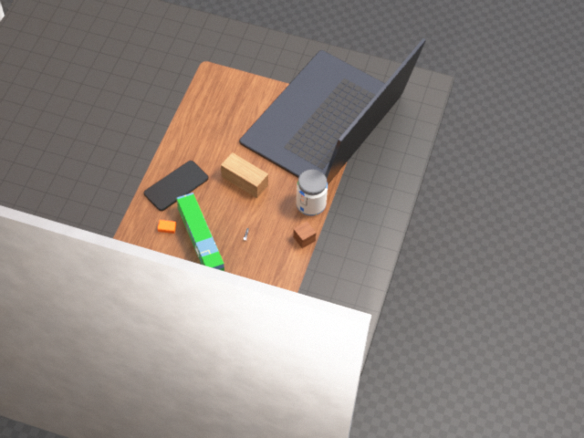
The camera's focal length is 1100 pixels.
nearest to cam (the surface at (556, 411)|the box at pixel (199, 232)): the box at pixel (199, 232)
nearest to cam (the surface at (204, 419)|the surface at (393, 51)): the surface at (204, 419)
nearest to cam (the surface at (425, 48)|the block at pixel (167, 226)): the block at pixel (167, 226)
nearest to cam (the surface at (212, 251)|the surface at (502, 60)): the surface at (212, 251)
